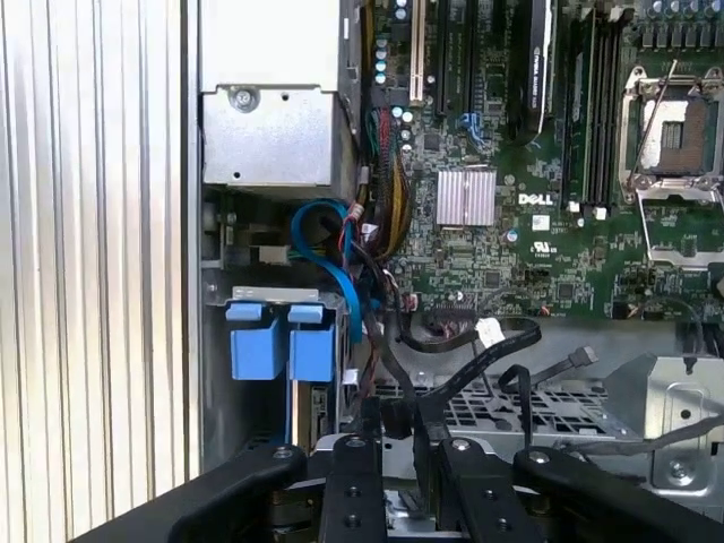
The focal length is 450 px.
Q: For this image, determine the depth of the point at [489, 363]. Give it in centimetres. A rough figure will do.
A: 20 centimetres
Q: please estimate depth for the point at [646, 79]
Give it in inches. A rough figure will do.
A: 13 inches
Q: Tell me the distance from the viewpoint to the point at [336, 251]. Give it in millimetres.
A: 297 millimetres
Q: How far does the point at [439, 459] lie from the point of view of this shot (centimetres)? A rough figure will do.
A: 11 centimetres
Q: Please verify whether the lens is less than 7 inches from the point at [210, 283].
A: no
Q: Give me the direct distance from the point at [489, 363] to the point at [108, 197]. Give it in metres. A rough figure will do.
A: 0.35 metres
